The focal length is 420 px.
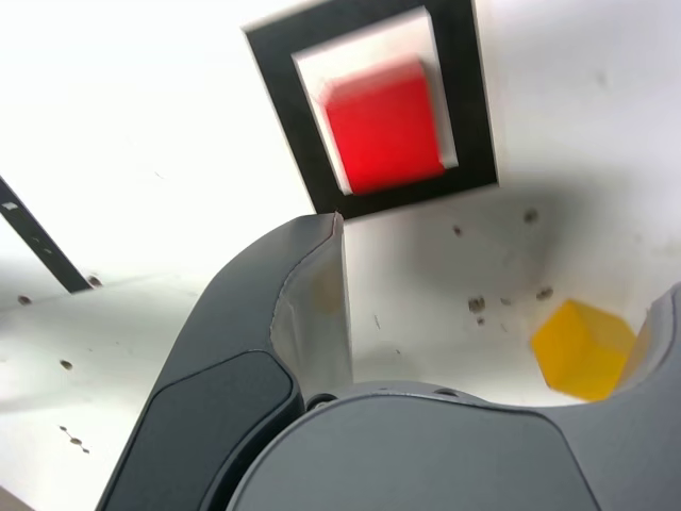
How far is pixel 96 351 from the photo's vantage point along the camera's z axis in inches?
12.60

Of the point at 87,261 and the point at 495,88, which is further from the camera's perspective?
the point at 87,261

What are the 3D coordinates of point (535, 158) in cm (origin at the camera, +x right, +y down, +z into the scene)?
(9.8, -4.9, 20.5)

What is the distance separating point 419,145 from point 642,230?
0.146 meters

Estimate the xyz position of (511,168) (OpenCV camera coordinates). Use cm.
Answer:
(8.8, -4.4, 20.9)

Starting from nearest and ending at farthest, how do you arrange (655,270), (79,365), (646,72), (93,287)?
(646,72), (655,270), (93,287), (79,365)

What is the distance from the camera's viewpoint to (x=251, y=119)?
208mm

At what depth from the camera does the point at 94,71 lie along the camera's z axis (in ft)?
0.661

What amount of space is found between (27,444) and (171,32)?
0.435 meters

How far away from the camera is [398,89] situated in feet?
0.507

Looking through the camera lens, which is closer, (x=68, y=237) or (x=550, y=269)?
(x=550, y=269)

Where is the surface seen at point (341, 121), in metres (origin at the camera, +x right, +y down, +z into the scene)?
(0.001, -0.052, 0.161)

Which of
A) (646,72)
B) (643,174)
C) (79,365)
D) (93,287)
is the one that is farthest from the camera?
(79,365)

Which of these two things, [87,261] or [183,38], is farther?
[87,261]

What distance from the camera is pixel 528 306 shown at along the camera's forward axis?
0.841ft

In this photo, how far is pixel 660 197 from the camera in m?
0.210

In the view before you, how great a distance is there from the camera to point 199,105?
0.206 m

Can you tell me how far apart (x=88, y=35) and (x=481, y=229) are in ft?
0.716

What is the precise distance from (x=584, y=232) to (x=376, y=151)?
0.445ft

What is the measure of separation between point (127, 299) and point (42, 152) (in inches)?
4.18

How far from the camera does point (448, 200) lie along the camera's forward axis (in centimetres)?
22.2

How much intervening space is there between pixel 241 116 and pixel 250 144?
0.014 meters

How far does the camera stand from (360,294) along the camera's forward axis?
0.264m
